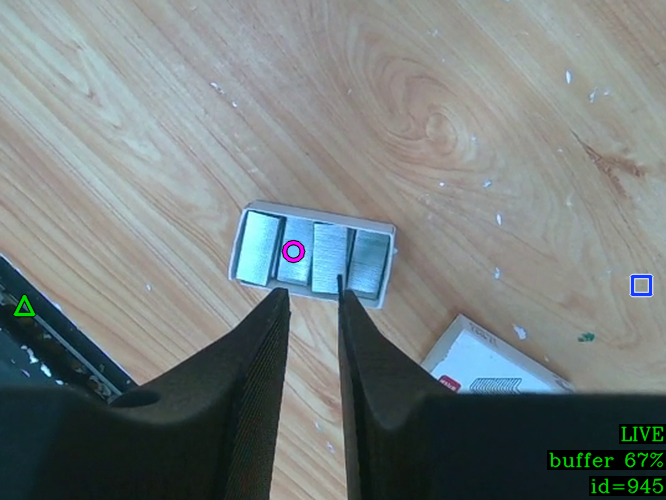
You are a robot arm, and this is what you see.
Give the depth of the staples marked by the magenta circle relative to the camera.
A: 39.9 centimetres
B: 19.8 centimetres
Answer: B: 19.8 centimetres
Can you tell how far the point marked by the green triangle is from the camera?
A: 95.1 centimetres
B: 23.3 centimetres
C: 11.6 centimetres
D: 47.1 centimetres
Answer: B: 23.3 centimetres
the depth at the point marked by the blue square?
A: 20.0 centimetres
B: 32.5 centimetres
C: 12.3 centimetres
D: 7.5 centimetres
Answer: A: 20.0 centimetres
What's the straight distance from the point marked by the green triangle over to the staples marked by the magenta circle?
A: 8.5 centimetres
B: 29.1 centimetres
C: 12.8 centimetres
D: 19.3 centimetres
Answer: C: 12.8 centimetres
